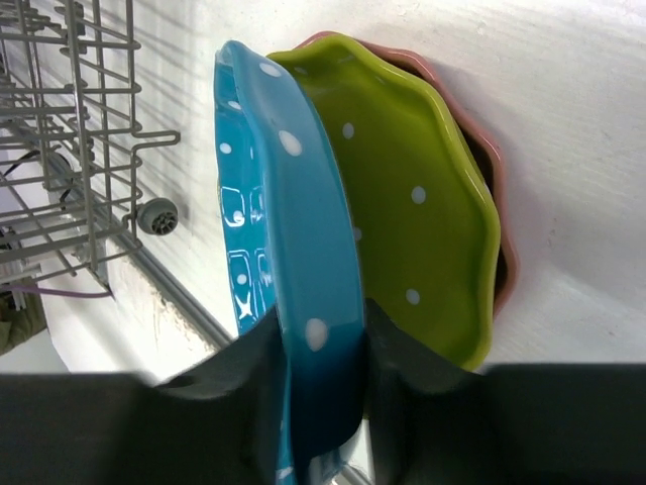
Say how far the blue plate near (289,202) is from point (396,322). [cm] Format: JSON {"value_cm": 10.8}
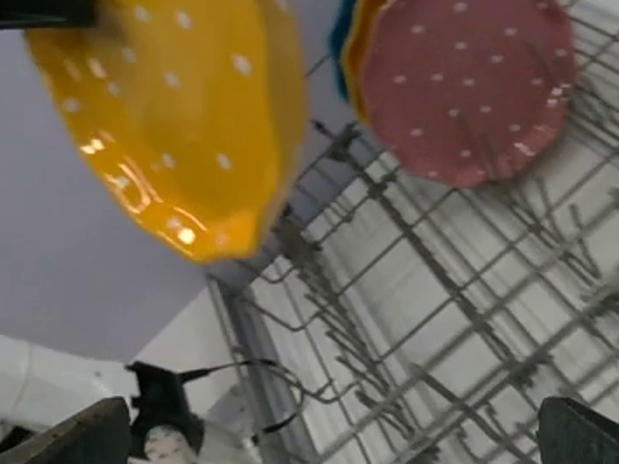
Say how far the standing plates near (469,65) is from the held plate near (166,47). [cm] Format: JSON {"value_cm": 39.9}
